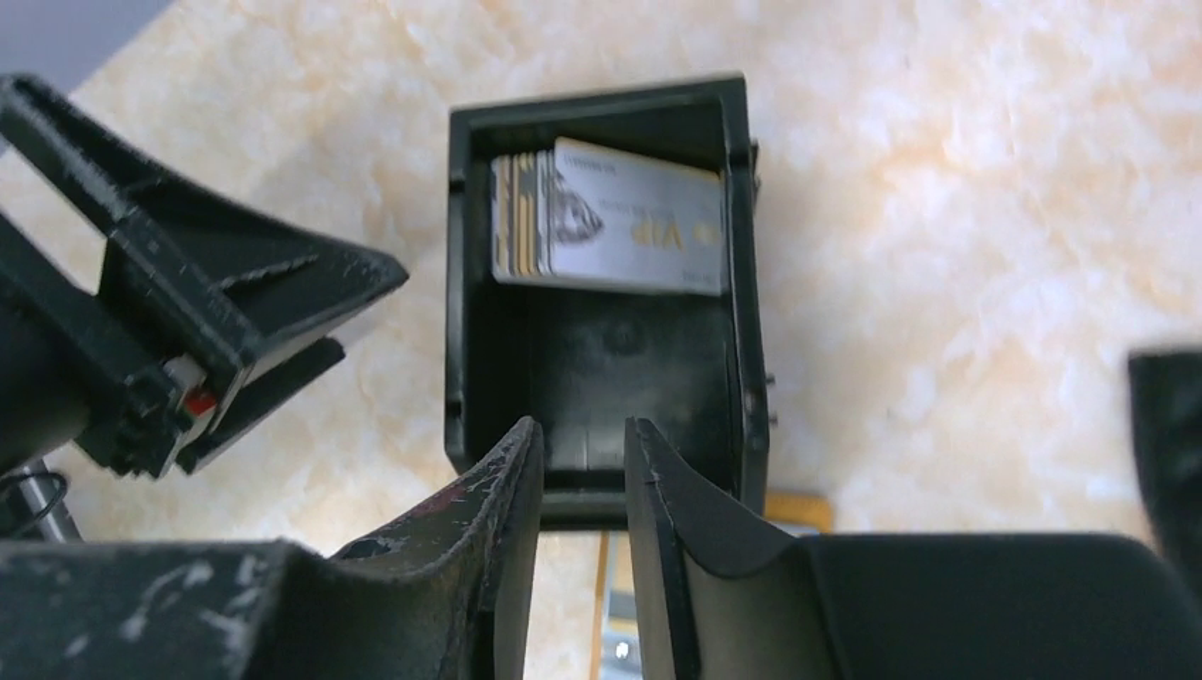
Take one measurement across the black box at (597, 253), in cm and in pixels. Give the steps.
Real size ≈ 17.5 cm
Opposite edges: (591, 94), (610, 527)
Size in the image = √((610 − 591)² + (527 − 94)²) = 433 px
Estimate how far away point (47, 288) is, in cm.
16.4
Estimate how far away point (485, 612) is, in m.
0.07
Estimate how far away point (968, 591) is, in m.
0.03
